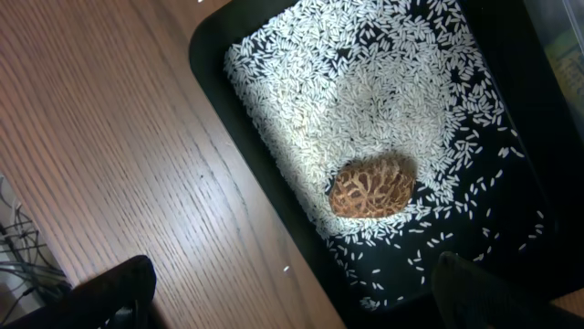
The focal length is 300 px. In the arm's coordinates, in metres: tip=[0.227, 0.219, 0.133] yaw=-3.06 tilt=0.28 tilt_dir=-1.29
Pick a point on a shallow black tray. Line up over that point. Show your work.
Shallow black tray: at (546, 270)
Spot straight below the gripper: (303, 176)
Offset right in the picture ≈ 0.186 m
Offset up in the picture ≈ -0.067 m
Picture right, in the arm's axes = (cos(yaw), sin(yaw)) = (cos(-3.06), sin(-3.06)) = (-0.997, -0.082)
Picture up, in the arm's axes = (-sin(yaw), cos(yaw)) = (0.082, -0.997)
Move = offset right · picture right + offset up · picture up = 0.186 · (-0.997, -0.082) + (-0.067) · (0.082, -0.997) = (-0.191, 0.052) m
Target = tip + move = (0.227, 0.219) + (-0.191, 0.052) = (0.036, 0.271) m
Distance to move = √((-0.191)² + 0.052²) = 0.198 m
Lined up to begin with (within 0.02 m)? 0.198 ≥ 0.02, so no
